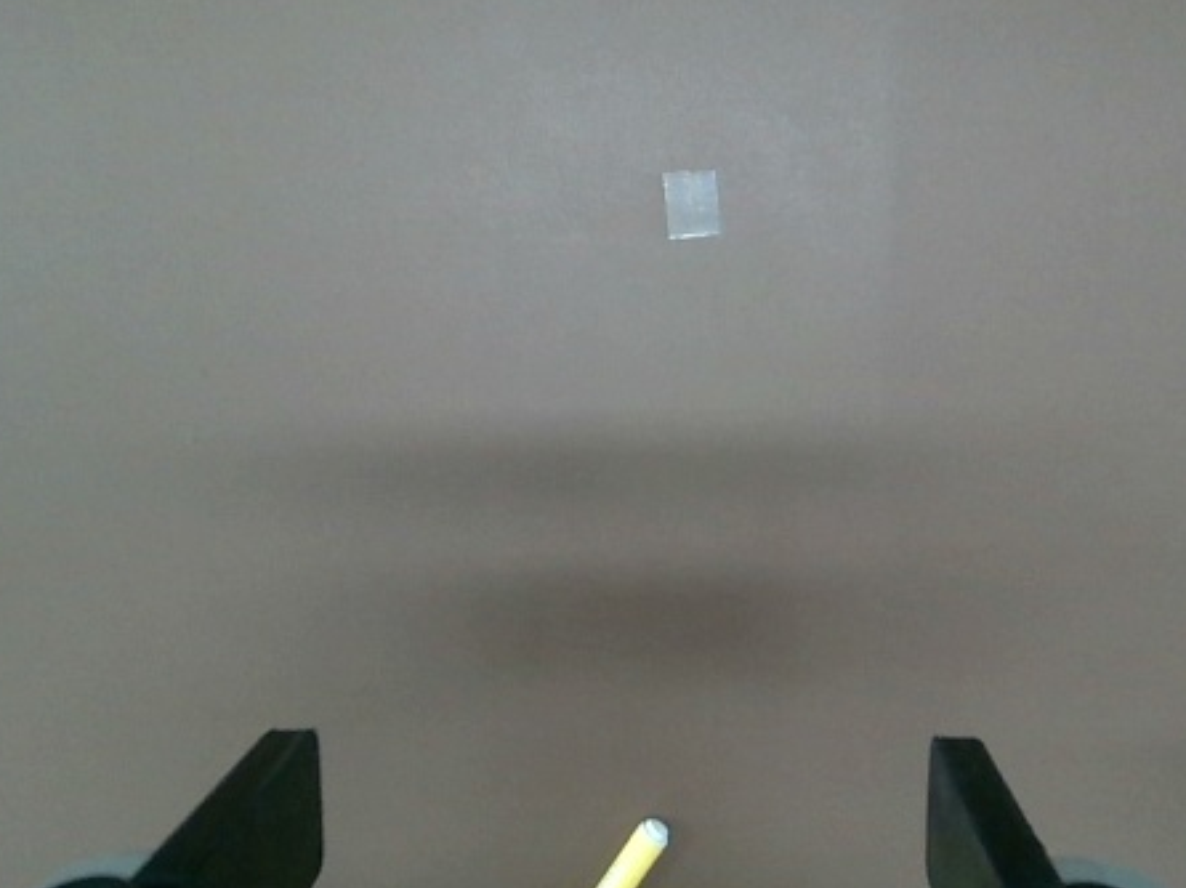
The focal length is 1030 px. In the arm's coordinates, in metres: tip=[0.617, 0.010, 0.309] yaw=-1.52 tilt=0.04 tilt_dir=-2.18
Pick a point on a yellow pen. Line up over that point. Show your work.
Yellow pen: pixel (650, 836)
Going straight down, the gripper lands at: (649, 427)
Error right in the image: about -0.005 m
Error up in the image: about -0.192 m
Image right, in the arm's axes = (cos(yaw), sin(yaw)) = (cos(-1.52), sin(-1.52)) = (0.051, -0.999)
Image up, in the arm's axes = (-sin(yaw), cos(yaw)) = (0.999, 0.051)
Move = error right * image right + error up * image up = -0.005 * (0.051, -0.999) + (-0.192) * (0.999, 0.051) = (-0.192, -0.005) m
Goal = tip + move = (0.617, 0.010) + (-0.192, -0.005) = (0.425, 0.005) m
Distance to move = sqrt((-0.192)^2 + (-0.005)^2) = 0.192 m
Lined up to begin with (within 0.02 m)? 0.192 >= 0.02, so no
